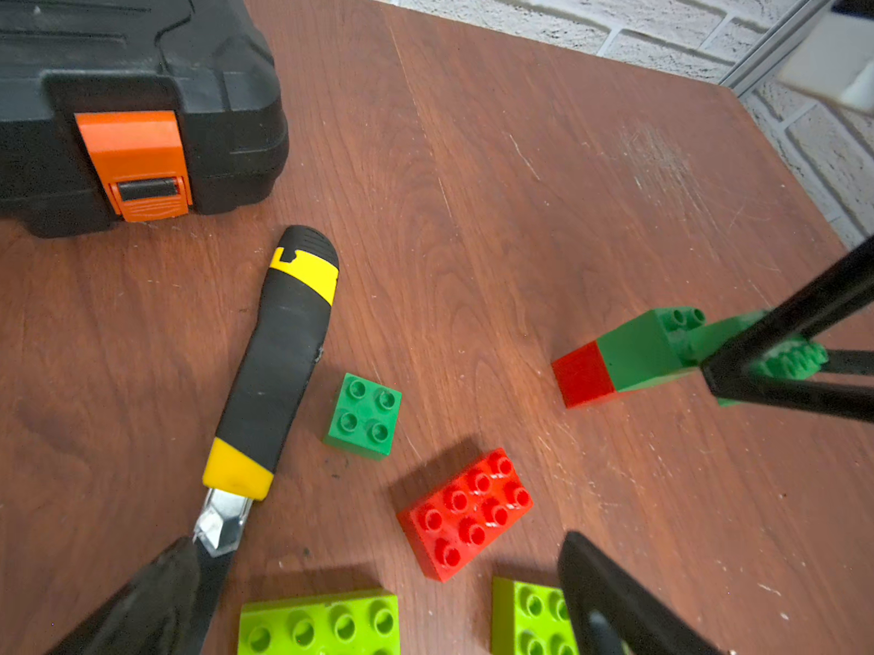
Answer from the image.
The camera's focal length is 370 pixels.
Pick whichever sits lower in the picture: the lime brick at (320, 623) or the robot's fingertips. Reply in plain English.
In the picture, the lime brick at (320, 623) appears lower than the robot's fingertips.

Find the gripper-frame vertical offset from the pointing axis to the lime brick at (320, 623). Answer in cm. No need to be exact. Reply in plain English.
The gripper's vertical error to the lime brick at (320, 623), expressed in its own frame, is 7 cm down.

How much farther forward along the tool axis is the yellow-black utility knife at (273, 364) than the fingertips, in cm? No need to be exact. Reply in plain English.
Projected onto the approach axis, the distance from the fingertips to the yellow-black utility knife at (273, 364) comes to 9 cm.

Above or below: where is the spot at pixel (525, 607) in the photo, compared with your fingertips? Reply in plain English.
The spot at pixel (525, 607) appears below the fingertips in the photo.

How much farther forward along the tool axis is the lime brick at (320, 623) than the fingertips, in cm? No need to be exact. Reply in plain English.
Projected onto the approach axis, the distance from the fingertips to the lime brick at (320, 623) comes to 2 cm.

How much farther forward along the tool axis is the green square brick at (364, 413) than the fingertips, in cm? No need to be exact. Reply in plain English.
Projected onto the approach axis, the distance from the fingertips to the green square brick at (364, 413) comes to 8 cm.

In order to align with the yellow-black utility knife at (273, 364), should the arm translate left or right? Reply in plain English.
To reach the yellow-black utility knife at (273, 364), the hand has to go left.

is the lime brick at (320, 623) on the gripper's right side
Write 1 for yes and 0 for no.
0

